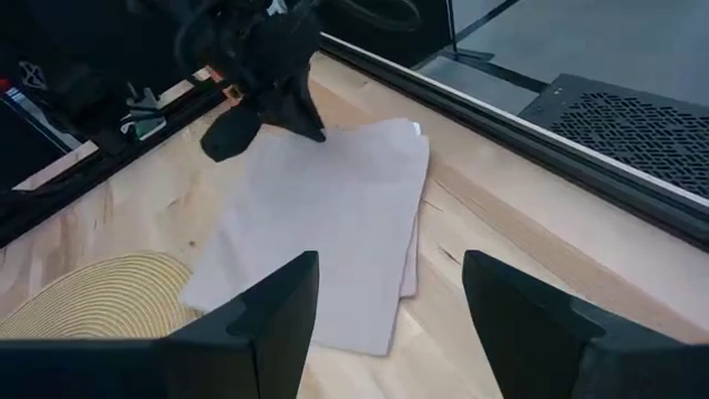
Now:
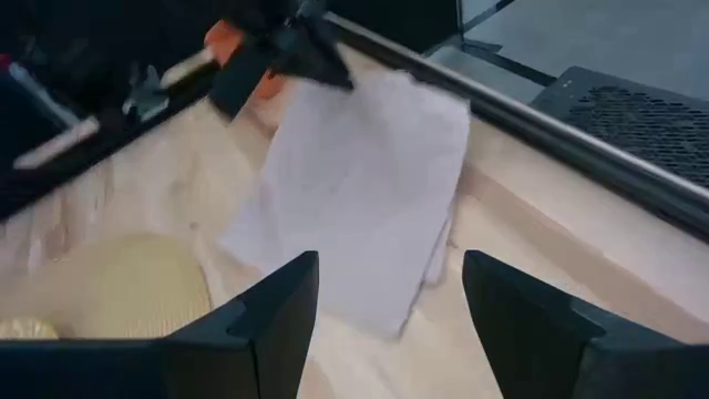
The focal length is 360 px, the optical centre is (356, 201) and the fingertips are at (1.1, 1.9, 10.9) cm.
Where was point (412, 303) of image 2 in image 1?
[399, 316]
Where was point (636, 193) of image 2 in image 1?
[624, 199]
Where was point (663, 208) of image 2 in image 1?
[650, 213]
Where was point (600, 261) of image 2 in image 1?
[591, 265]
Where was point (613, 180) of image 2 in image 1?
[599, 185]
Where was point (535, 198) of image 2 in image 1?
[523, 205]
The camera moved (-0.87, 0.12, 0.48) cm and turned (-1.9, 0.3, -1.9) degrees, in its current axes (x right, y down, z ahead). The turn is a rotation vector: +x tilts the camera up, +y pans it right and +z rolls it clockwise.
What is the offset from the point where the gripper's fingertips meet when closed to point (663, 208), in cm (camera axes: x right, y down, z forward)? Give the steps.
Match in image 1: (650, 213)
Lens distortion: small
With the camera's turn undone = (650, 213) rotated by (1.9, -0.3, 1.9) degrees = (646, 211)
Shift in x = 646 − 663 = -17 px
Pixels from centre = 646 − 356 = 290 px
Depth = (focal length × move right − pixels from centre × move ahead) ÷ shift = (360 × (-0.87) − 290 × 0.48) ÷ (-17) = (-313.2 − 139.2) ÷ (-17) = -452.4 ÷ (-17) = 26.6 cm
Right of the camera ≈ 23.0 cm
Down from the camera ≈ 0.5 cm
From the fingertips = (right, down, depth) − fingertips = (23.0, 0.5, 26.6) − (1.1, 1.9, 10.9) = (21.9, -1.4, 15.7) cm
Between the fingers? no
